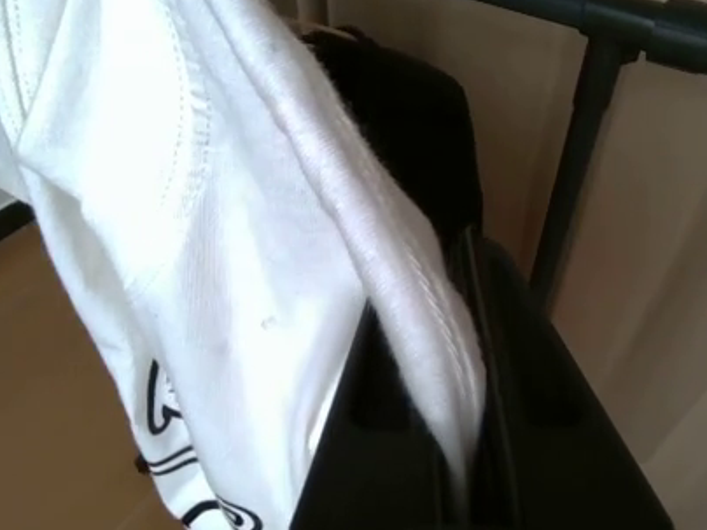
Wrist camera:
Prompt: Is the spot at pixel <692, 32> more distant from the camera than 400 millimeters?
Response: No.

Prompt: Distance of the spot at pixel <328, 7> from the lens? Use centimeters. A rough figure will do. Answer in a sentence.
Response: From the lens, the spot at pixel <328, 7> is about 74 centimeters away.

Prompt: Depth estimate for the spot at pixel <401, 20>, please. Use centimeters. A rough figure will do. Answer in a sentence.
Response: Looking through the camera, the spot at pixel <401, 20> is about 67 centimeters away.

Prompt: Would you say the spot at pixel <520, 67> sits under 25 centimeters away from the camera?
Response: No.

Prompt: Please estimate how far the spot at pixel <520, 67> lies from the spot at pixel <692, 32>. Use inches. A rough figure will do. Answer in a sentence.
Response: In the real scene, the spot at pixel <520, 67> and the spot at pixel <692, 32> are separated by 14 inches, point to point.

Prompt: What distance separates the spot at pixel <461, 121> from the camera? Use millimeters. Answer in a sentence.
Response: The estimated depth of the spot at pixel <461, 121> from the camera is 678 millimeters.

